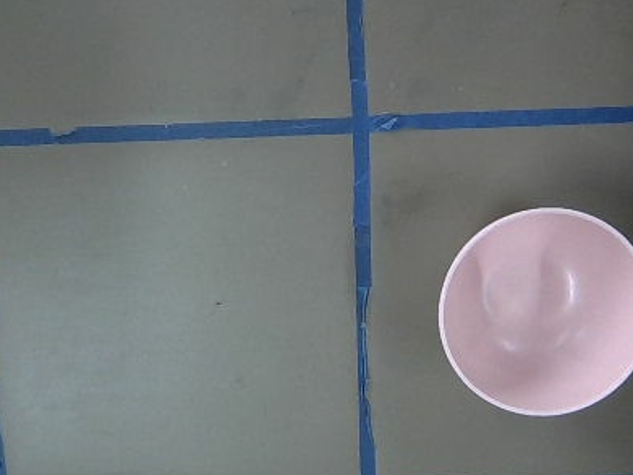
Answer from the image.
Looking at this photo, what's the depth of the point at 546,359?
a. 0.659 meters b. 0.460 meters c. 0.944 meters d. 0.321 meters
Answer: b
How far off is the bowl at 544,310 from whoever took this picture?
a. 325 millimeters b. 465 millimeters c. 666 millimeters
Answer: b
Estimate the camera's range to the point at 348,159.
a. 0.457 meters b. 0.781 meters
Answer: a
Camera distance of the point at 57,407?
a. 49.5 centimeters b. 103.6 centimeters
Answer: a
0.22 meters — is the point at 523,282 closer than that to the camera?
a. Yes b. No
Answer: b
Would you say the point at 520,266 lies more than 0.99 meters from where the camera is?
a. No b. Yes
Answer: a
